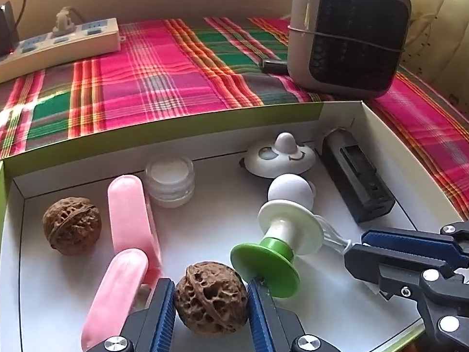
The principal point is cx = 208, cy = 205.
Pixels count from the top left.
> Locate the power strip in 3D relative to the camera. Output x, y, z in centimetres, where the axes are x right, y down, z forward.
(-13.2, -19.5, 27.7)
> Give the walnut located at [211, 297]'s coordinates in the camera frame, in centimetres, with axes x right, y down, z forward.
(0.0, 3.2, 10.7)
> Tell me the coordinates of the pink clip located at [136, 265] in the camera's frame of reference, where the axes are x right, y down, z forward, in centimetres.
(-2.9, 2.1, 11.3)
